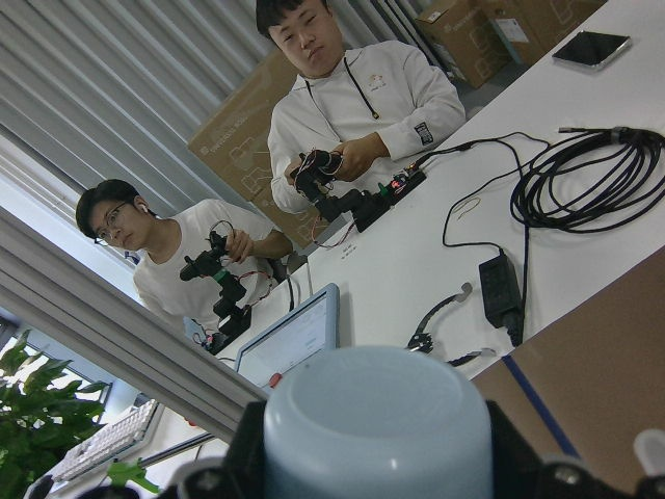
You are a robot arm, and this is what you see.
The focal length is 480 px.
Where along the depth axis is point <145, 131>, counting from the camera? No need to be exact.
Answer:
That's 318 centimetres.
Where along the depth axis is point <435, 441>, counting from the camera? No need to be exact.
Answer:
That's 10 centimetres.
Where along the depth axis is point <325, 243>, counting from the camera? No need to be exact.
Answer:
That's 121 centimetres.
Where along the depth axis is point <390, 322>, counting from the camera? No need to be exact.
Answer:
That's 83 centimetres.
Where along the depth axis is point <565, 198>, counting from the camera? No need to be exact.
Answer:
That's 73 centimetres.
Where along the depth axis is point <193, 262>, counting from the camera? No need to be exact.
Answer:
That's 120 centimetres.
